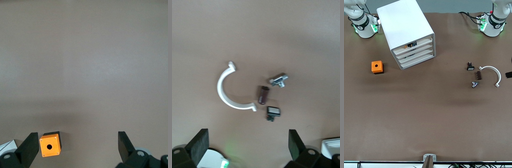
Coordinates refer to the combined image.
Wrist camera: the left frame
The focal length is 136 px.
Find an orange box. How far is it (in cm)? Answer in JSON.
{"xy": [50, 144], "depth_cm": 55.0}
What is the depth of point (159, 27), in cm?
60.3
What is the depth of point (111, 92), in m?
0.610
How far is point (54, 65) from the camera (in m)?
0.604
